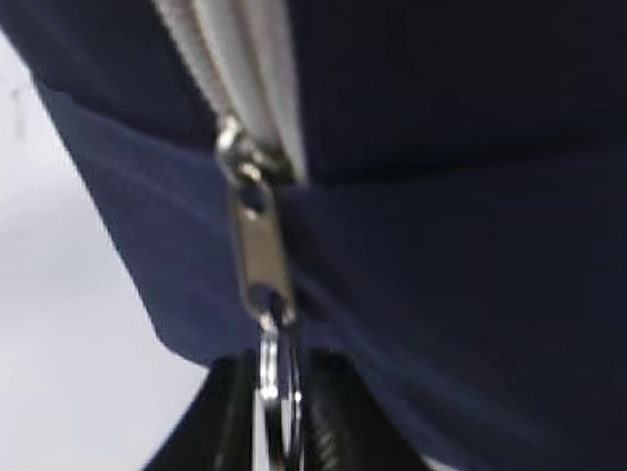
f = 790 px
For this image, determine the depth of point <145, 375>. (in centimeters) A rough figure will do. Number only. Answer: 20
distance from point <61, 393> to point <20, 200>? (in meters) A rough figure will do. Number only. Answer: 0.08
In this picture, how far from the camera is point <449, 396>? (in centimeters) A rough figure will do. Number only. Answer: 12
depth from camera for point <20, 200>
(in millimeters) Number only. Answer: 262
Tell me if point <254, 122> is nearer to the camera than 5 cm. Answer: no
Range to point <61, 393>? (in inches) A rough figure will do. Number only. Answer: 8
